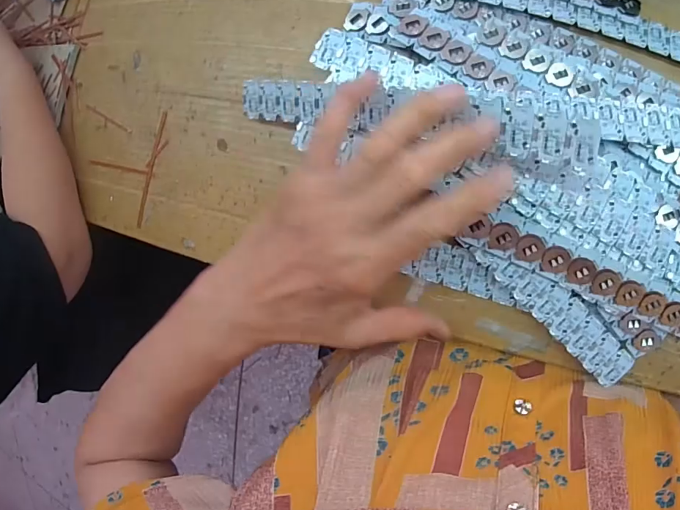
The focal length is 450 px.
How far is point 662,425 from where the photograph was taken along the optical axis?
226 millimetres

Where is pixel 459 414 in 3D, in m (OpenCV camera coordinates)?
(0.071, 0.099, 0.259)

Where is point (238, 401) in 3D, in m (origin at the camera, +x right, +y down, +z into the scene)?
(-0.327, 0.434, 1.311)

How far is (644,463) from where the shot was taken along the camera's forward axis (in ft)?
0.666

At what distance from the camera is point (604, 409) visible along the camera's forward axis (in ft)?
0.833

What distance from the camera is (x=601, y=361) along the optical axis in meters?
0.267

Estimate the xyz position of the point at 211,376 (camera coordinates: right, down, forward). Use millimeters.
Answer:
(-86, 75, 276)

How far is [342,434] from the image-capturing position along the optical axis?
255 mm

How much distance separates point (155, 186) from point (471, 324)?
0.968ft

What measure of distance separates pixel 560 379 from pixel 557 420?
0.039 m

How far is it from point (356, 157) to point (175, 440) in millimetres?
261

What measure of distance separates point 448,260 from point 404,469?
145 millimetres

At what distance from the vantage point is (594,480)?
19.8 cm

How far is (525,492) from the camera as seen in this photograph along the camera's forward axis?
19.8 cm

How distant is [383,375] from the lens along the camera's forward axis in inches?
11.66

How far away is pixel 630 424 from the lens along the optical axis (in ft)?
0.773

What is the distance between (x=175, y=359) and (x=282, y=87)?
0.194 meters

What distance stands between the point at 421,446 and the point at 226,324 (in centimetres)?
13.2
